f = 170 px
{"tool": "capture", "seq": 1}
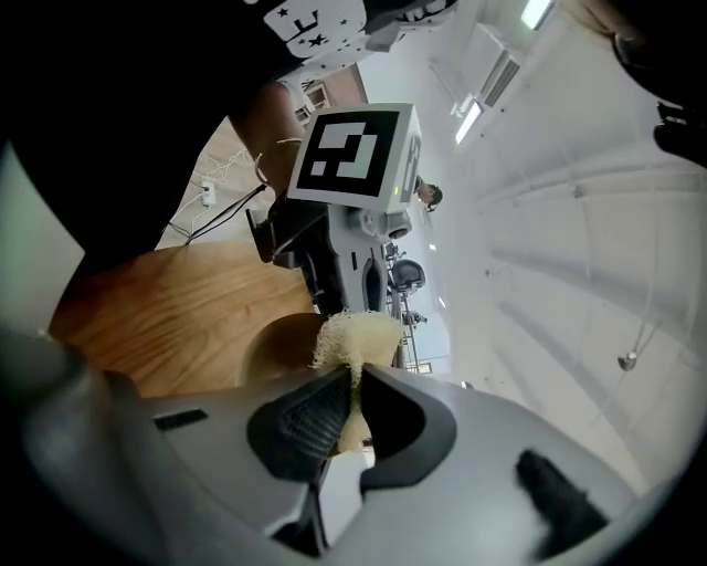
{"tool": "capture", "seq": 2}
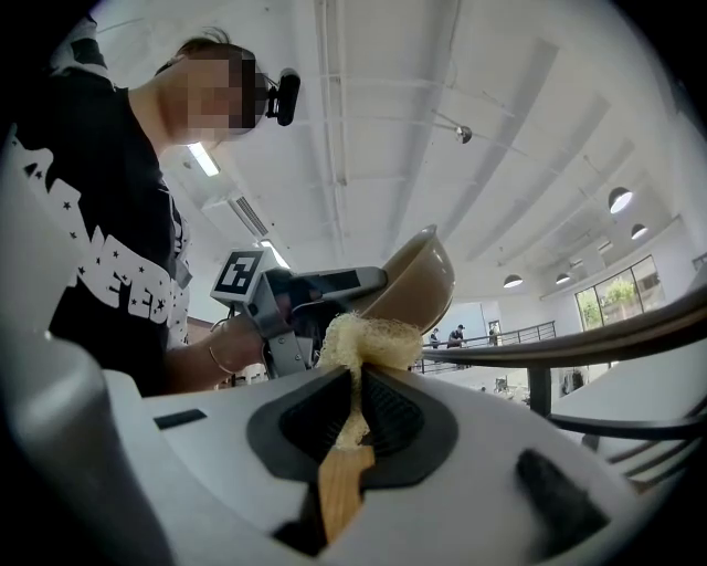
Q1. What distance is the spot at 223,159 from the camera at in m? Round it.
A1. 1.7 m

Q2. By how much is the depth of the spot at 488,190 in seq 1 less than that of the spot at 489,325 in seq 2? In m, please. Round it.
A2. 2.0 m

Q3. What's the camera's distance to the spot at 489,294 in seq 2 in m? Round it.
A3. 4.6 m

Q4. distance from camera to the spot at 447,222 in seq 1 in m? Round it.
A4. 4.1 m

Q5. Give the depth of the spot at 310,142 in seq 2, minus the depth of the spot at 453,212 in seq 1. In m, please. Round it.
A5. -2.1 m

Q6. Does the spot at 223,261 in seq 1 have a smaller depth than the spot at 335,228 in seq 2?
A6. yes

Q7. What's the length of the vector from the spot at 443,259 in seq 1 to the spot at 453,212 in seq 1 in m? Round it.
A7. 1.3 m

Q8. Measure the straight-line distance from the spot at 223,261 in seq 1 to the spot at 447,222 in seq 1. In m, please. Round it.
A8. 4.9 m

